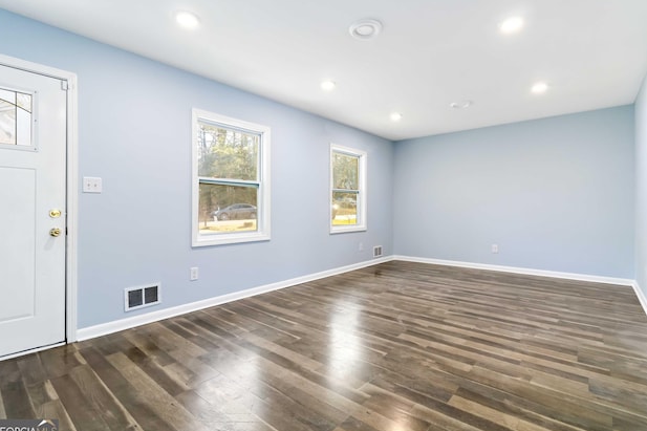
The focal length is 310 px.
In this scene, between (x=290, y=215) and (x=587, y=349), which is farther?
(x=290, y=215)

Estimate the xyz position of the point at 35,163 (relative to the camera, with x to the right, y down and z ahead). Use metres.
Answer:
(-2.21, -0.40, 2.38)

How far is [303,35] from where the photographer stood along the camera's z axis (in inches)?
102

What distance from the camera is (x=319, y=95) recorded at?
13.0ft

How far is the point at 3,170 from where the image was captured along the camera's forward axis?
2.25 meters

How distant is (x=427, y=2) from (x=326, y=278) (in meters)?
3.70

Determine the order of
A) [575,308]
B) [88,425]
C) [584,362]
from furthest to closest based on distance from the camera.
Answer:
[575,308]
[584,362]
[88,425]

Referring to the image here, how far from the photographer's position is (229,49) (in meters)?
2.82

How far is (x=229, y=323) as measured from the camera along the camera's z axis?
2916 mm

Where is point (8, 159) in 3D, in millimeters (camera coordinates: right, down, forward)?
(-2292, -404, 2271)

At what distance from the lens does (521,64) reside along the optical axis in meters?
3.05

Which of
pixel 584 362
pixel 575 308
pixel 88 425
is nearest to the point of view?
pixel 88 425

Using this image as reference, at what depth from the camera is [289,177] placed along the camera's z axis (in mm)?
4350

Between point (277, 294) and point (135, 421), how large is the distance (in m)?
2.39

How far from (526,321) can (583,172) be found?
3056 millimetres

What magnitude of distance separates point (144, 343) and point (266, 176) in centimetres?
228

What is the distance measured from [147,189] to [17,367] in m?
1.59

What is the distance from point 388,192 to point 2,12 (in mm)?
5679

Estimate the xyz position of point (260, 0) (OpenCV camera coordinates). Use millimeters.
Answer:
(-441, -1505, 2171)

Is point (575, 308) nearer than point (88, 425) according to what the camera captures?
No

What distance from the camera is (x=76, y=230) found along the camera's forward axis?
2.54 metres

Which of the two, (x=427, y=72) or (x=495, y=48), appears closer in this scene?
(x=495, y=48)

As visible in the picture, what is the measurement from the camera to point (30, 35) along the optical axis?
2380 millimetres
